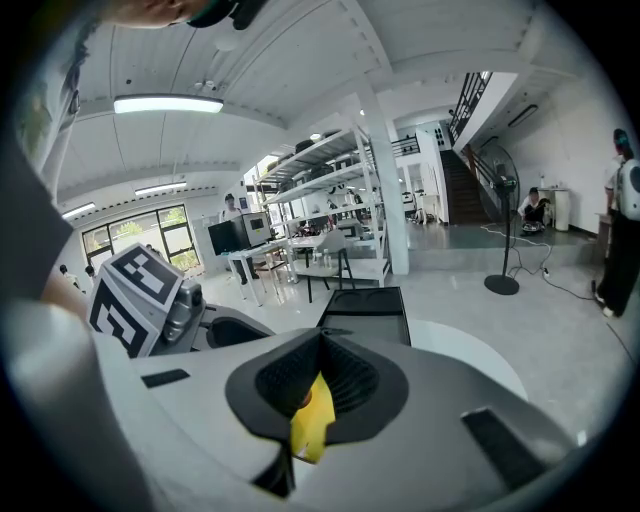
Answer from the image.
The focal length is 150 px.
Tell me the distance between the surface at x=398, y=128 and the surface at x=272, y=326. I need it in m. A rough figure will do. Answer in a sentence. Answer: A string stretched from the surface at x=398, y=128 to the surface at x=272, y=326 would measure 10.4 m.
What's the range from the camera to the surface at x=269, y=147? I need it in m. A rough figure will do. Tell me briefly. Answer: The surface at x=269, y=147 sits 2.8 m from the camera.
From where this photo was taken, how far away is the surface at x=410, y=255? I need it in m. A rough figure will do. Answer in a sentence. Answer: Measured from the camera, the surface at x=410, y=255 is 2.0 m away.
Tell me how far it is between the surface at x=417, y=334 and the surface at x=309, y=151. I need it in m. A rough figure will do. Answer in a sentence. Answer: The segment joining the surface at x=417, y=334 and the surface at x=309, y=151 has a length of 2.0 m.
Does the surface at x=309, y=151 fall at a range of less than 0.7 m from the camera? Answer: No.
What depth does the camera see the surface at x=398, y=128 at? I need it in m. A rough figure will do. Answer in a sentence. Answer: Measured from the camera, the surface at x=398, y=128 is 6.4 m away.
distance from camera to the surface at x=272, y=326? I need it in m. A rough figure will do. Answer in a sentence. Answer: From the viewpoint of this photo, the surface at x=272, y=326 is 1.6 m away.
